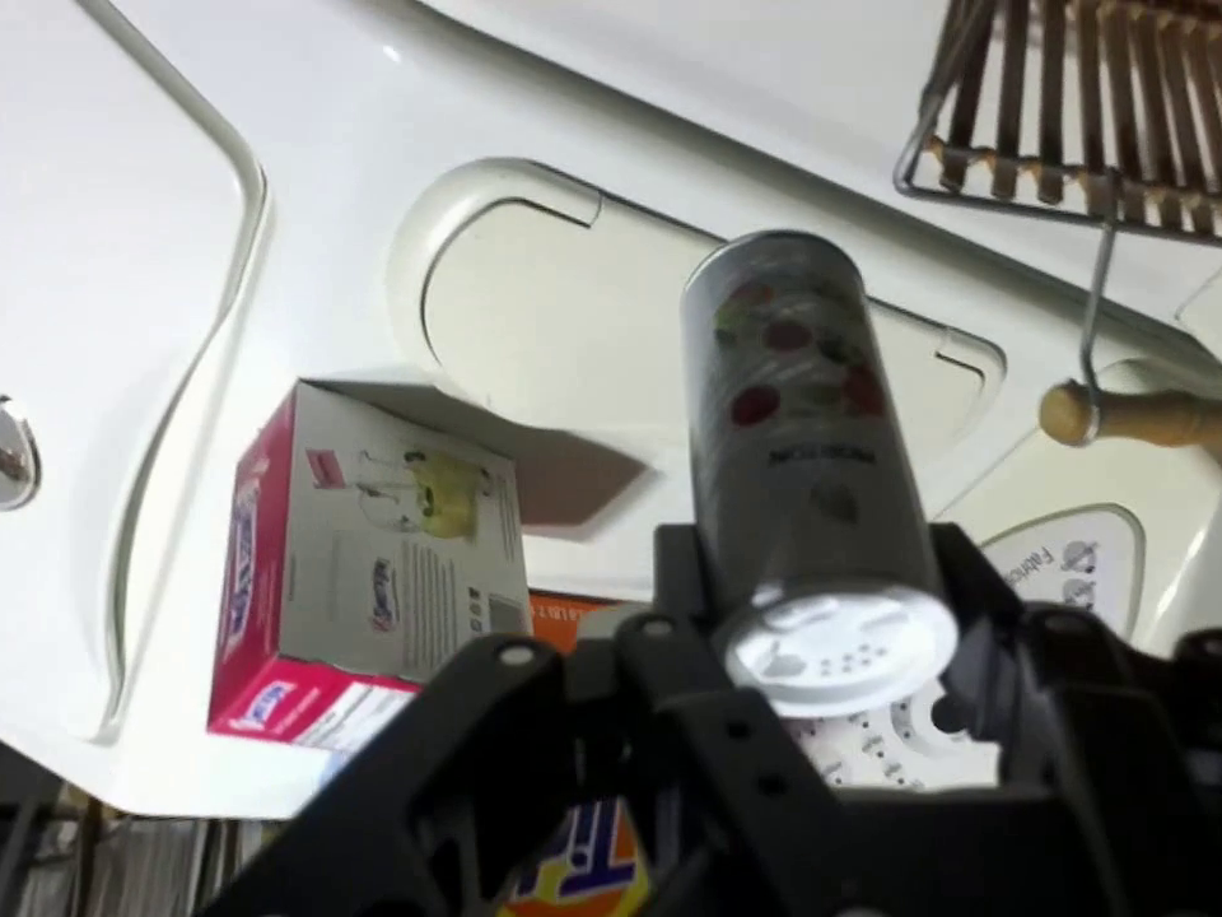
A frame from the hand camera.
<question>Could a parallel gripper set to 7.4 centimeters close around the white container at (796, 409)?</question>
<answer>yep</answer>
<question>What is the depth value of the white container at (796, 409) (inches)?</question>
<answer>6.4 inches</answer>
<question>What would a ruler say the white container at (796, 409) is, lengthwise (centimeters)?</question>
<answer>9.7 centimeters</answer>
